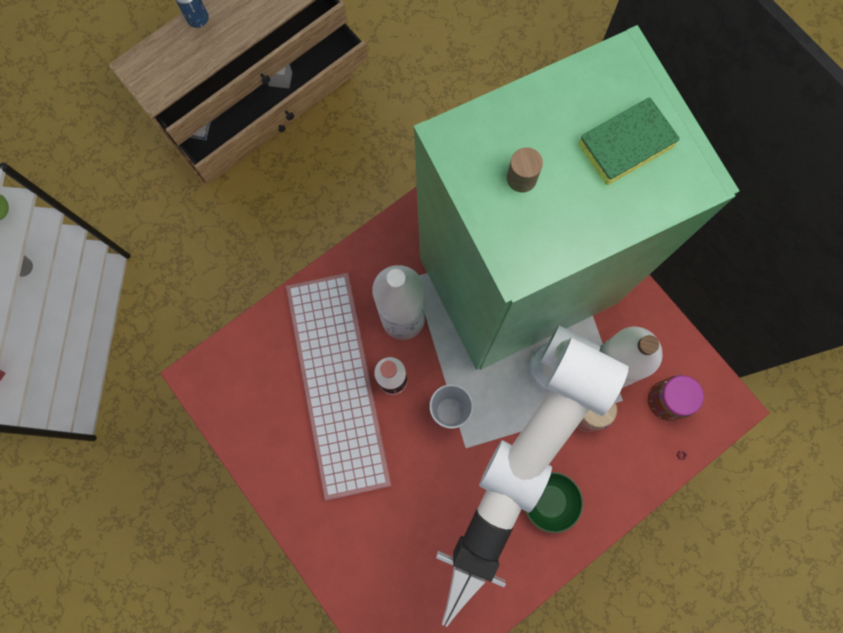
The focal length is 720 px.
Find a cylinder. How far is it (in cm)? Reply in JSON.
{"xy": [524, 169], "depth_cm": 85.8}
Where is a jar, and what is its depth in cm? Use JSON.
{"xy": [675, 397], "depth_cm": 132.9}
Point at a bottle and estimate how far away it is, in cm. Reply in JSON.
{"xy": [390, 375], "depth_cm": 128.2}
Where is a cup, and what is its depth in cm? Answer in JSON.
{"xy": [451, 406], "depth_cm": 142.6}
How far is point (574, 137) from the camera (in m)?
0.919
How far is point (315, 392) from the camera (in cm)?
142.3
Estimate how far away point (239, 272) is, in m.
2.472
